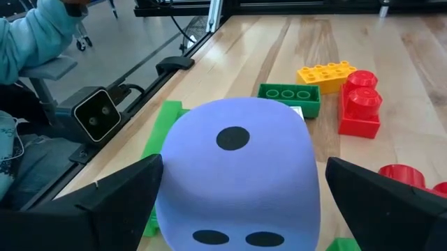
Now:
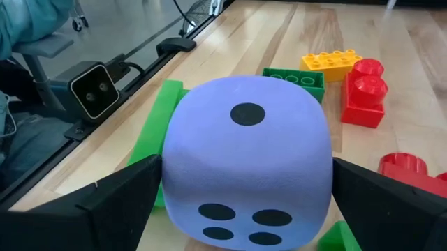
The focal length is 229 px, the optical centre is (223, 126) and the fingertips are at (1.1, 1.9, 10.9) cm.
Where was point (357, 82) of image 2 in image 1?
[352, 94]
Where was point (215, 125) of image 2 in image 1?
[202, 151]
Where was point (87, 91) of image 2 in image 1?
[90, 116]
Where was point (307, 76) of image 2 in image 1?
[303, 90]
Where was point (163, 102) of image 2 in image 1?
[162, 123]
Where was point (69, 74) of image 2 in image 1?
[72, 101]
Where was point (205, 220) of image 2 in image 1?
[201, 245]
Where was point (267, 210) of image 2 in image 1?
[259, 233]
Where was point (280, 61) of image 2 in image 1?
[276, 74]
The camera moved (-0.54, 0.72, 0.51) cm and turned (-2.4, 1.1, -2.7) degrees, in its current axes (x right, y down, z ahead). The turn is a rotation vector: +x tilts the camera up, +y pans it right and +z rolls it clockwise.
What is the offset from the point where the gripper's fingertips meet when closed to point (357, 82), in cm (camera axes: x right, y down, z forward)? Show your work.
In image 1: (352, 94)
Lens distortion: small, but the point shifts too little to triangulate reliably
Depth by eye ≈ 20.1 cm
Right of the camera = (x − centre x) × depth / focal length = (357 − 223) × 20.1 / 229 = 11.8 cm
Down from the camera = (y − centre y) × depth / focal length = (82 − 126) × 20.1 / 229 = -3.9 cm
From the fingertips = (right, down, depth) − fingertips = (11.8, -3.9, 20.1) − (1.1, 1.9, 10.9) = (10.7, -5.8, 9.2) cm
Between the fingers? no
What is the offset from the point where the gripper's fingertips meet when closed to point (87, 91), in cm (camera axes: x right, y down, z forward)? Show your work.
In image 1: (90, 116)
Lens distortion: small
Corrected for the turn = (90, 116) rotated by (2.4, -1.1, 2.7) degrees = (84, 100)
Shift in y = 100 − 91 = 9 px, too small to triangulate
Depth by eye ≈ 21.5 cm
Right of the camera = (x − centre x) × depth / focal length = (87 − 223) × 21.5 / 229 = -12.8 cm
Down from the camera = (y − centre y) × depth / focal length = (91 − 126) × 21.5 / 229 = -3.3 cm
From the fingertips = (right, down, depth) − fingertips = (-12.8, -3.3, 21.5) − (1.1, 1.9, 10.9) = (-13.9, -5.2, 10.6) cm
Between the fingers? no
